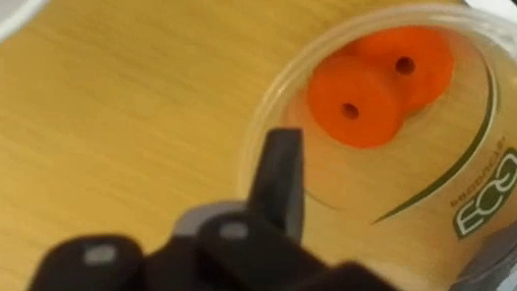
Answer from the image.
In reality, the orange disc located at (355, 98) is 3.8 centimeters wide.
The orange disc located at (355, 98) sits 27.4 centimeters from the camera.
